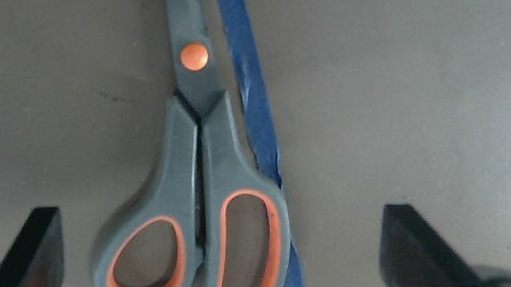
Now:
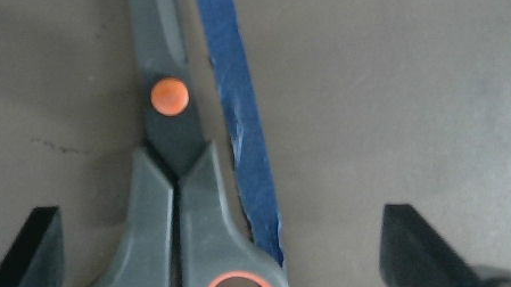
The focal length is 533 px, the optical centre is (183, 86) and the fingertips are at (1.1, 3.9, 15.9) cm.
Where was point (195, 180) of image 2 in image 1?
[213, 120]
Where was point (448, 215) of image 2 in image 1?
[410, 151]
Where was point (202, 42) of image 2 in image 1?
[217, 16]
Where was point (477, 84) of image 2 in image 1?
[431, 46]
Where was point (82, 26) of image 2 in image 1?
[128, 6]
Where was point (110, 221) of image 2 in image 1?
[150, 153]
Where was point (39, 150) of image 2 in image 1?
[96, 100]
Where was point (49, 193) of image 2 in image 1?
[103, 131]
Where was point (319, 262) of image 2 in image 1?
[309, 185]
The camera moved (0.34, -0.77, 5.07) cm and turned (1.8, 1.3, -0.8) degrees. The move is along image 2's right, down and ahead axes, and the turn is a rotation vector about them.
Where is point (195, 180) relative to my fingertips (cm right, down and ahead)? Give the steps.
Same point in image 1: (213, 120)
Lens distortion: small
Without the rotation = (213, 120) rotated by (-1.8, -1.3, 0.8) degrees = (200, 137)
Parallax in y = 137 - 180 = -43 px
Pixels from centre = 137 - 86 = 51 px
Depth = (focal length * move down - pixels from centre * move ahead) / parallax = (533 * (-0.77) - 51 * 5.07) / (-43) = (-410.41 - 258.57) / (-43) = -668.98 / (-43) = 15.6 cm
Right of the camera = (x - centre x) * depth / focal length = (195 - 183) * 15.6 / 533 = 0.4 cm
Down from the camera = (y - centre y) * depth / focal length = (180 - 86) * 15.6 / 533 = 2.8 cm
From the fingertips = (right, down, depth) - fingertips = (0.4, 2.8, 15.6) - (1.1, 3.9, 15.9) = (-0.7, -1.1, -0.3) cm
Between the fingers? maybe
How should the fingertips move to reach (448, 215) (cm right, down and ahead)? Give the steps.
Same point in image 1: (410, 151)
Lens distortion: small
Without the rotation = (410, 151) rotated by (-1.8, -1.3, 0.8) degrees = (396, 170)
Parallax in x = 396 - 448 = -52 px
Pixels from centre = 396 - 183 = 213 px
Depth = (focal length * move right - pixels from centre * move ahead) / parallax = (533 * 0.34 - 213 * 5.07) / (-52) = (181.22 - 1079.91) / (-52) = -898.69 / (-52) = 17.3 cm
Right of the camera = (x - centre x) * depth / focal length = (448 - 183) * 17.3 / 533 = 8.6 cm
Down from the camera = (y - centre y) * depth / focal length = (215 - 86) * 17.3 / 533 = 4.2 cm
From the fingertips = (right, down, depth) - fingertips = (8.6, 4.2, 17.3) - (1.1, 3.9, 15.9) = (7.5, 0.3, 1.4) cm
Between the fingers? no
